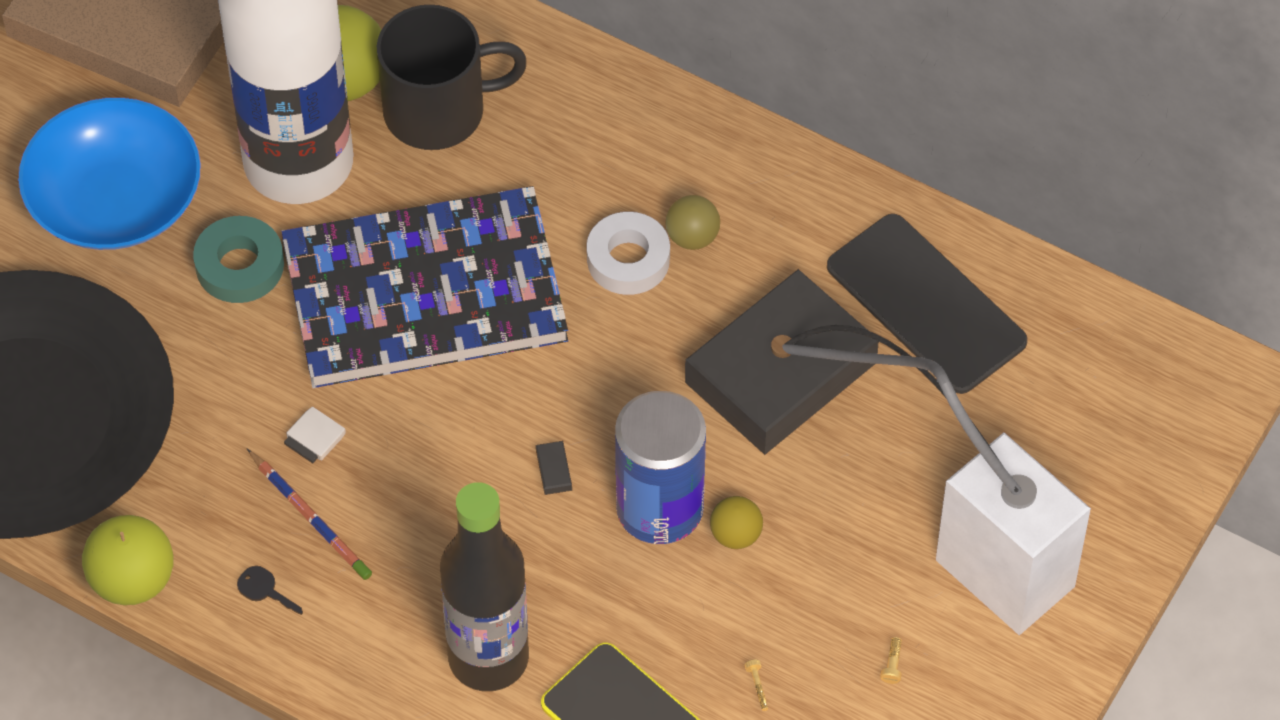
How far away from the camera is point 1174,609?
3695 millimetres

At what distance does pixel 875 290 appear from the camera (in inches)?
120.40

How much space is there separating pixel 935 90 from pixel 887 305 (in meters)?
0.428

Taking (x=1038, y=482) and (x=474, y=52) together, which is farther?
(x=474, y=52)

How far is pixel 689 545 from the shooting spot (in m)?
2.950

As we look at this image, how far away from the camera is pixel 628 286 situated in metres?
3.056

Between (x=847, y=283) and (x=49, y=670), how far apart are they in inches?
39.07

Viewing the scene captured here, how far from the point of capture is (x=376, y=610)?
2921mm

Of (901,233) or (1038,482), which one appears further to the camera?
(901,233)

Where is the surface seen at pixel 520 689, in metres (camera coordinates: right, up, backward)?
(-0.088, -0.242, -2.887)

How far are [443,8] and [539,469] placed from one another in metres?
0.388

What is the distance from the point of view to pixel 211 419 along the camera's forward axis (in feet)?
9.864

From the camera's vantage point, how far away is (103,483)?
2.961 meters

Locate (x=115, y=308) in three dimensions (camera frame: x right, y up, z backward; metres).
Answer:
(-0.404, 0.040, -3.036)

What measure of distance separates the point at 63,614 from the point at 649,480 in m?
1.003

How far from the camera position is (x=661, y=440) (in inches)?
112.44

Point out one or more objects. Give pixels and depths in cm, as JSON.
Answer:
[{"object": "phone", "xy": [927, 302], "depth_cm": 305.2}, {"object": "plug", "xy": [314, 435], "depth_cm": 299.0}]
